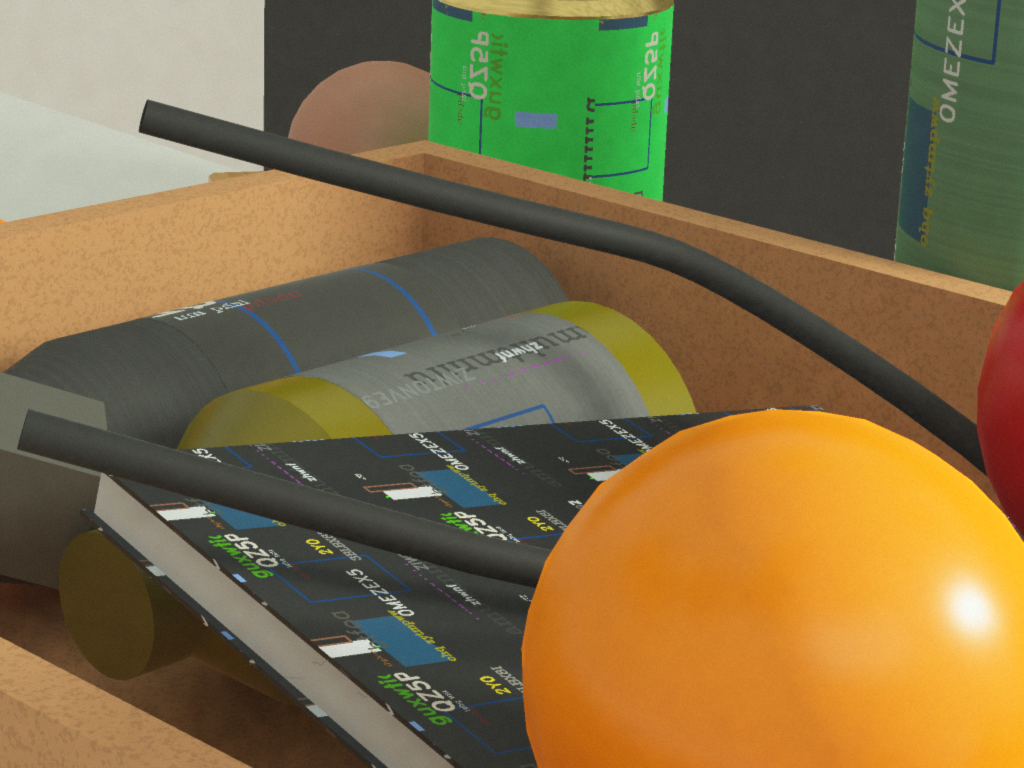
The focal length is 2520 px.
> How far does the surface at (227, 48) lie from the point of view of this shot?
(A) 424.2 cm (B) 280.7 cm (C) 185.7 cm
(C)
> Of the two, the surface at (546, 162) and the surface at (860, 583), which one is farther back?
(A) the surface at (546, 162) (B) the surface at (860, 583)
(A)
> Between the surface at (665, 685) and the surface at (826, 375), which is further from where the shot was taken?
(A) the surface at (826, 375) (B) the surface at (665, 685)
(A)
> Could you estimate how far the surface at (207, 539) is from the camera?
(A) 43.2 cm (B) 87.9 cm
(A)
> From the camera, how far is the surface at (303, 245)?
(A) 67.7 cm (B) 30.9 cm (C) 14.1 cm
(A)
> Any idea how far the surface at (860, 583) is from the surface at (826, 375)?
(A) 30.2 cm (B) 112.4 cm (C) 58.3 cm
(A)
